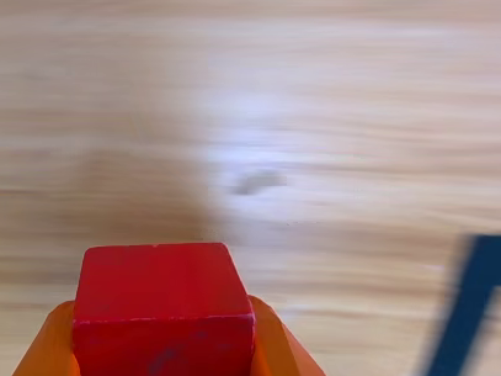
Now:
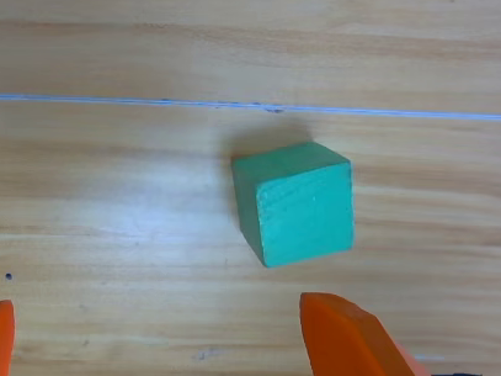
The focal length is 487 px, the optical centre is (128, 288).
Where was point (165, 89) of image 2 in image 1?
out of view
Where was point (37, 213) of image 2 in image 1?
out of view
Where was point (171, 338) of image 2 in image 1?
[195, 147]
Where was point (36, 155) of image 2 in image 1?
out of view
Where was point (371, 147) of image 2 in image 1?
out of view
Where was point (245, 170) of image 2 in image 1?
out of view
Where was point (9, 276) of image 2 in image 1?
out of view
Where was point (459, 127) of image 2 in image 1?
out of view
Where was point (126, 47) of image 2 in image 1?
out of view
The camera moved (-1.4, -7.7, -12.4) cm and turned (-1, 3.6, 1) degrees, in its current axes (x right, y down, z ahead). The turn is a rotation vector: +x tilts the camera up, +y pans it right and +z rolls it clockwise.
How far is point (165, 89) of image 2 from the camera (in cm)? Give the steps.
In image 1: out of view, so can't triangulate
Estimated depth ≈ 21.6 cm
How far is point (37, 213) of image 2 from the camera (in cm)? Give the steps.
In image 1: out of view, so can't triangulate
Estimated depth ≈ 24.1 cm
